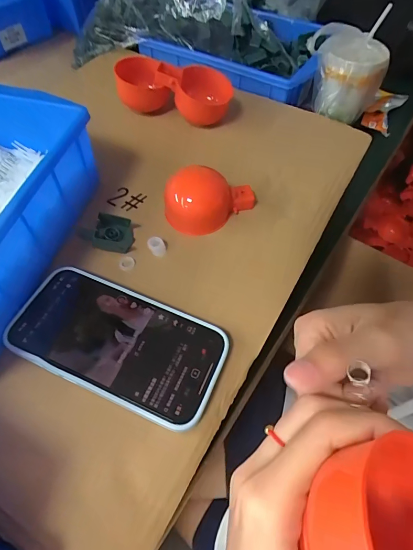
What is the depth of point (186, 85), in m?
0.36
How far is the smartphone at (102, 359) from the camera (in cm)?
24.2
